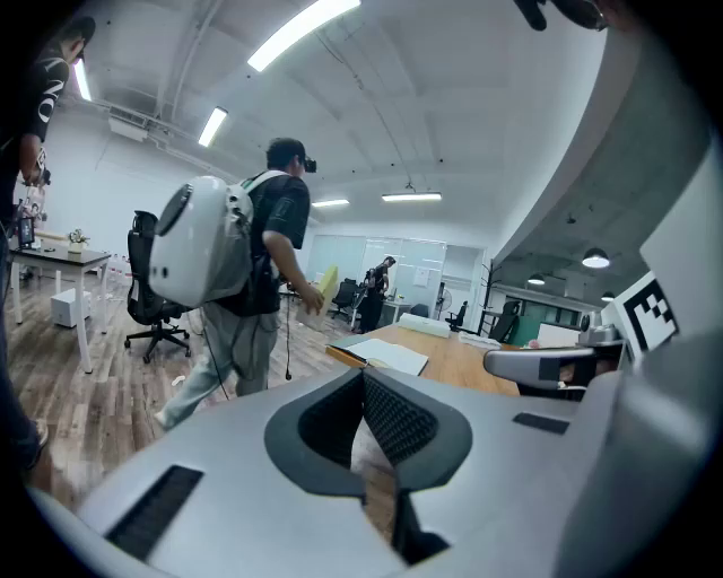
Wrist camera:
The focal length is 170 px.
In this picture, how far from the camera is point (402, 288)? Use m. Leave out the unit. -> 4.11
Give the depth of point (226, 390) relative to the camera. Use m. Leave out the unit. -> 0.95
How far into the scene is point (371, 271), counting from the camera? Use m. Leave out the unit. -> 3.21
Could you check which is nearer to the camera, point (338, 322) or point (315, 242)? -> point (338, 322)
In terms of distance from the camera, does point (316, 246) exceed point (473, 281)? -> yes
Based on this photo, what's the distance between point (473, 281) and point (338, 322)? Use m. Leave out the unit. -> 3.32
